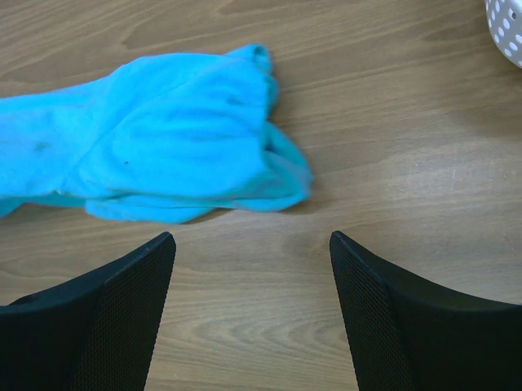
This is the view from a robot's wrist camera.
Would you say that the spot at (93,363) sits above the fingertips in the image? No
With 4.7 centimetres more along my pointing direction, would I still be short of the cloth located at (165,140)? Yes
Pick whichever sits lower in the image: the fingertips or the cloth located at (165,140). The fingertips
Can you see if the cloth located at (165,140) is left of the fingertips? Yes
